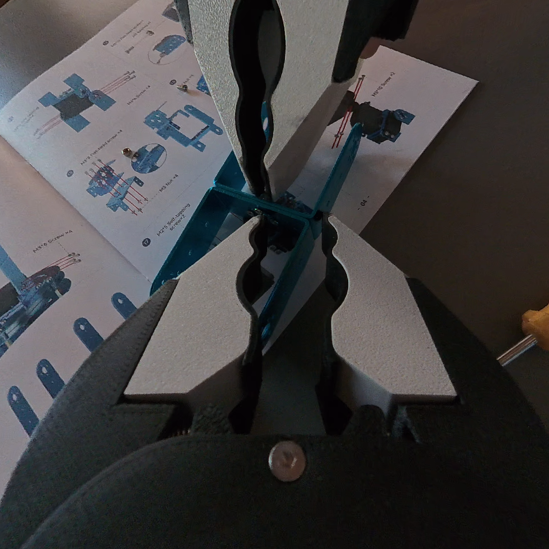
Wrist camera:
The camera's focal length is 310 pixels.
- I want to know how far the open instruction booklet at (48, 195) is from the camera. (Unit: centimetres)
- About 21 cm
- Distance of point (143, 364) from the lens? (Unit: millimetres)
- About 75 mm
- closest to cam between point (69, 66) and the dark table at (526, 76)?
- The dark table at (526, 76)
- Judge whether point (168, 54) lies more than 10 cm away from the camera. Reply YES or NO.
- YES
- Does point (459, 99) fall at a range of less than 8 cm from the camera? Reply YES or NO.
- NO
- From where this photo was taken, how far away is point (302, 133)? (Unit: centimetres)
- About 11 cm
